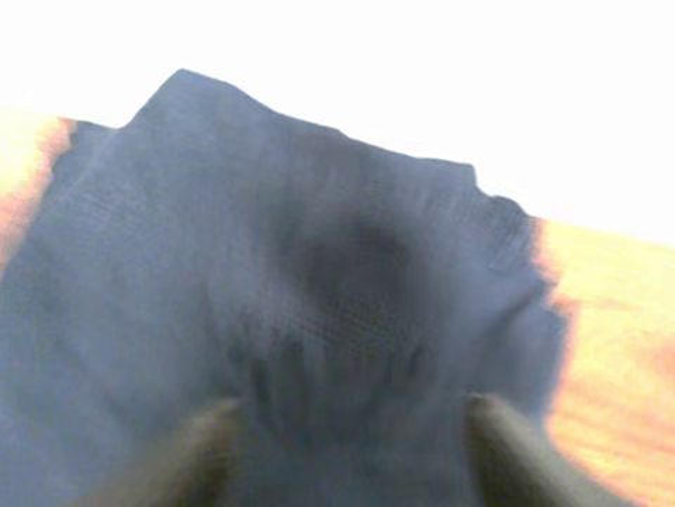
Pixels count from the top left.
The real-world distance between the point at <137, 220> and the point at <623, 426> is approximately 31.0 cm.
In camera coordinates, the point at <291, 124> has a depth of 28.0 cm.
In this image, the depth of the point at <173, 203> is roughly 27.6 cm.
The estimated depth of the point at <419, 210> from the camera is 26.8 cm.
